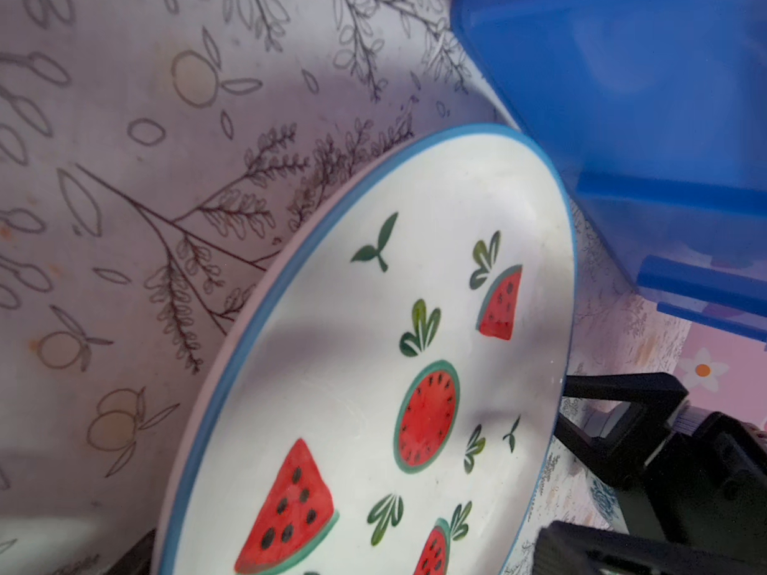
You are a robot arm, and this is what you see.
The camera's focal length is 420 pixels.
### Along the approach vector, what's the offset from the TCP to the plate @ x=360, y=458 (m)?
about 0.039m

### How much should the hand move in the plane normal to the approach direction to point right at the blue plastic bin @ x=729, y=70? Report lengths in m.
right 0.083m; up 0.091m

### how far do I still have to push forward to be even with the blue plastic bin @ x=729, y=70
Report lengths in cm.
about 4.2cm

